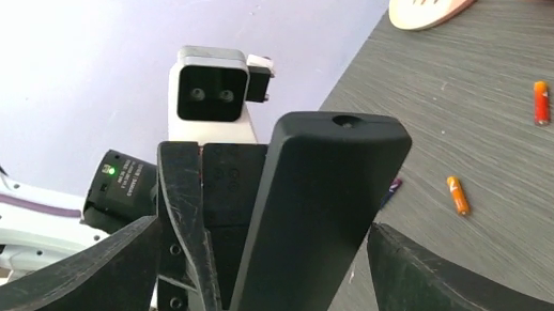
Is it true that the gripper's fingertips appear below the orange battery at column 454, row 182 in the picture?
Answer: yes
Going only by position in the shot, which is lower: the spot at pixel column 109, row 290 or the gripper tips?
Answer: the spot at pixel column 109, row 290
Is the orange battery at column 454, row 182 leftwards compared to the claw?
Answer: no
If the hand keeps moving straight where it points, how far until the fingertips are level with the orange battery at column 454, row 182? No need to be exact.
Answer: 0.17 m
